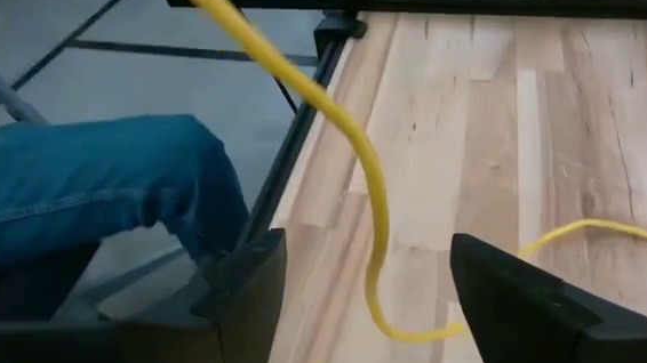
deeper of the spot at pixel (346, 288) and the spot at pixel (527, 8) = spot at pixel (527, 8)
shallower of the spot at pixel (218, 123) and the spot at pixel (40, 82) = spot at pixel (218, 123)
measured depth of the spot at pixel (176, 99) (centimeters) = 164
the spot at pixel (228, 119) range from camera (centimeters) = 151
the spot at pixel (505, 80) depth (from camera) (centimeters) = 35
